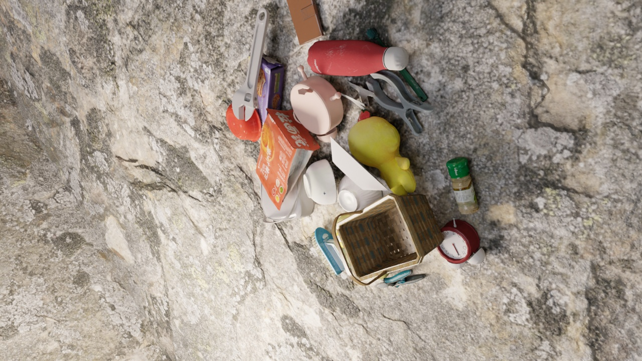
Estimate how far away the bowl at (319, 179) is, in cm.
114.0
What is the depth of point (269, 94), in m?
1.167
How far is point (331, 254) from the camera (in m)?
1.210
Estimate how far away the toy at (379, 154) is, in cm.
99.2
